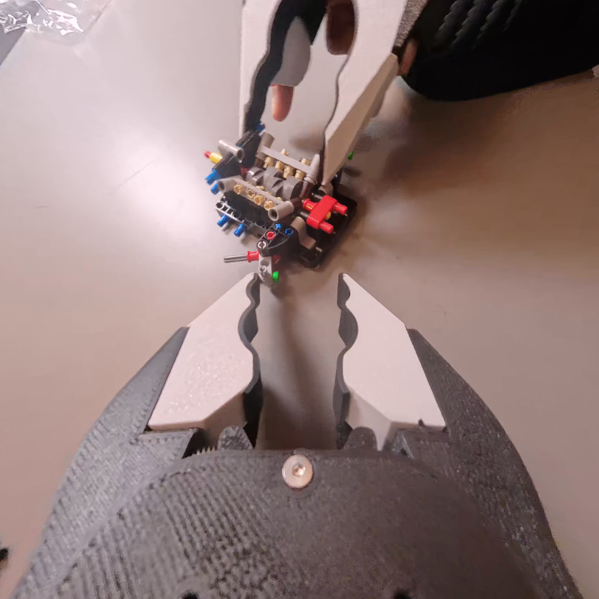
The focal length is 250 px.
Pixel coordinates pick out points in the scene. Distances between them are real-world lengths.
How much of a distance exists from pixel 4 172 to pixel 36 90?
103 millimetres

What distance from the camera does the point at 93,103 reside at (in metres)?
0.236

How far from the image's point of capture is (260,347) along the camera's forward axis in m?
0.156

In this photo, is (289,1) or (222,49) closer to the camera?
(289,1)

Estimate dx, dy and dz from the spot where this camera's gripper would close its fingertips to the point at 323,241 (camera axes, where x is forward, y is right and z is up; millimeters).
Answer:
(12, 15, 24)

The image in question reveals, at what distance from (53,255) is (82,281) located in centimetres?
3.6

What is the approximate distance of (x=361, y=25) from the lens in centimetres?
11.7

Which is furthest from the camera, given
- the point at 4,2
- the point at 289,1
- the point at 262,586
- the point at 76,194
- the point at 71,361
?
the point at 4,2

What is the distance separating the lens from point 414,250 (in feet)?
0.559

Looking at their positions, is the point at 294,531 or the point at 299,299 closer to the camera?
the point at 294,531

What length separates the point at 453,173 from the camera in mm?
188

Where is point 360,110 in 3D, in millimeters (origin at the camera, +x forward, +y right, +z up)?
(130, 32, 98)

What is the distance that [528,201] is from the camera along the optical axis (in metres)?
0.177

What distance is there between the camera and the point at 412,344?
86mm

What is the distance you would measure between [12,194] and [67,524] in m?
0.281

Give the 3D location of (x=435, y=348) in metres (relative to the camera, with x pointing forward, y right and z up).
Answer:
(0.150, 0.081, -0.029)

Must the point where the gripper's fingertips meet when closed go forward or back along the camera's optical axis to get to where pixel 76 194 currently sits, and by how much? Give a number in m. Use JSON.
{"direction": "forward", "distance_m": 0.050}

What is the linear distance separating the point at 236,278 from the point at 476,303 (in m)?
0.155

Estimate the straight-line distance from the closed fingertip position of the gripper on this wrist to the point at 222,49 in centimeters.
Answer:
26.7

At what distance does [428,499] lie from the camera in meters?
0.046

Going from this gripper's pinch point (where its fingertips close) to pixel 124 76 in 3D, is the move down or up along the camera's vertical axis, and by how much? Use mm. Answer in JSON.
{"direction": "up", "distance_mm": 204}

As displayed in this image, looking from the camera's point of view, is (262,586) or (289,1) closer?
(262,586)

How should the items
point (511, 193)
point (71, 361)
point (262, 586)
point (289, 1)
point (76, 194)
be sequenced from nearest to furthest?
point (262, 586), point (289, 1), point (71, 361), point (511, 193), point (76, 194)

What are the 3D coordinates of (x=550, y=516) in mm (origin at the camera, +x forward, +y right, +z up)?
(121, 121, -105)

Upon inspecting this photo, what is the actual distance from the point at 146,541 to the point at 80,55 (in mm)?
418

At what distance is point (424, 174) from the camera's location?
0.190 m

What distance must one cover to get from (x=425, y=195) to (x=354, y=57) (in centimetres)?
10.0
